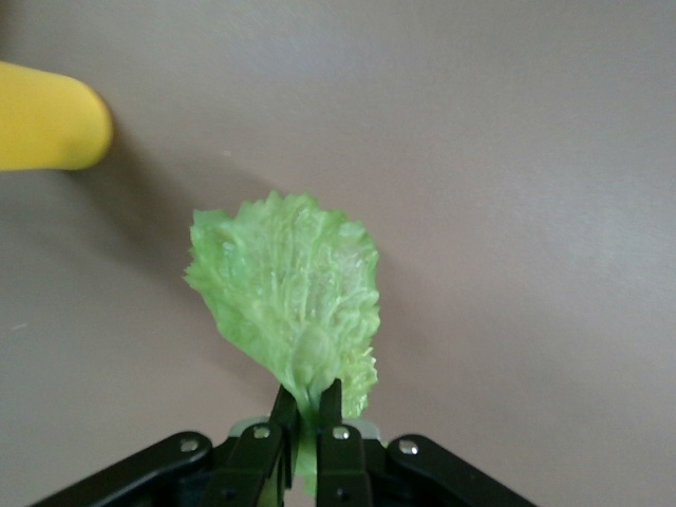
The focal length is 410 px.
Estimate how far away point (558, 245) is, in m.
0.214
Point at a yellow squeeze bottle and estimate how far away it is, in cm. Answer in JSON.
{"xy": [55, 121], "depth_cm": 17.3}
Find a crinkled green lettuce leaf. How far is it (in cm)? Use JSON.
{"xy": [282, 271], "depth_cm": 15.4}
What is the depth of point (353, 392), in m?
0.164
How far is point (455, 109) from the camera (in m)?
0.202
